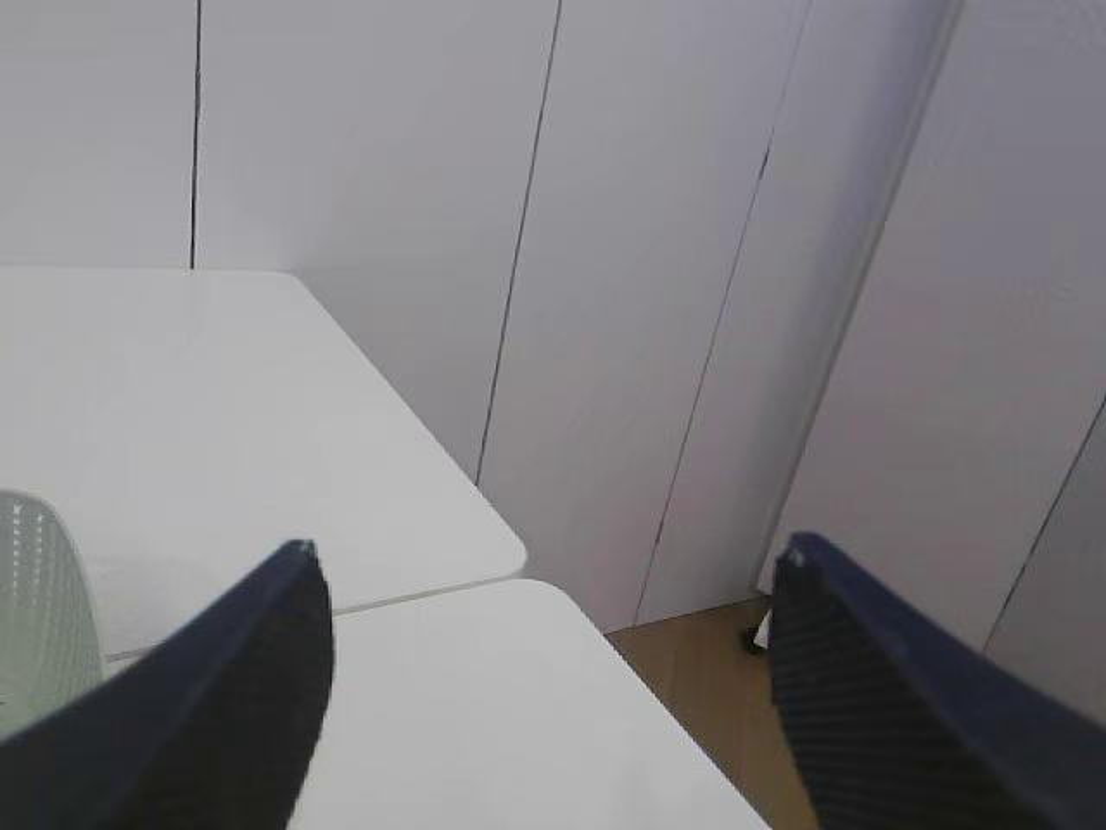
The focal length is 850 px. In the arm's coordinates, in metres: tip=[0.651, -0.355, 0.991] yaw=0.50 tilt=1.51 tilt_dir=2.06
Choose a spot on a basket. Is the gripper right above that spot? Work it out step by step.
Basket: pixel (33, 604)
Where the gripper would land: below the picture
Offset right in the picture ~ -0.190 m
Offset up in the picture ~ 0.195 m
Picture right, in the arm's axes = (cos(yaw), sin(yaw)) = (cos(0.50), sin(0.50)) = (0.878, 0.479)
Picture up, in the arm's axes = (-sin(yaw), cos(yaw)) = (-0.479, 0.878)
Move = offset right * picture right + offset up * picture up = -0.190 * (0.878, 0.479) + 0.195 * (-0.479, 0.878) = (-0.260, 0.080) m
New position = tip + move = (0.651, -0.355) + (-0.260, 0.080) = (0.391, -0.275) m
Length of the move = sqrt((-0.260)**2 + 0.080**2) = 0.272 m
Lined up (within 0.02 m)? 0.272 >= 0.02, so no
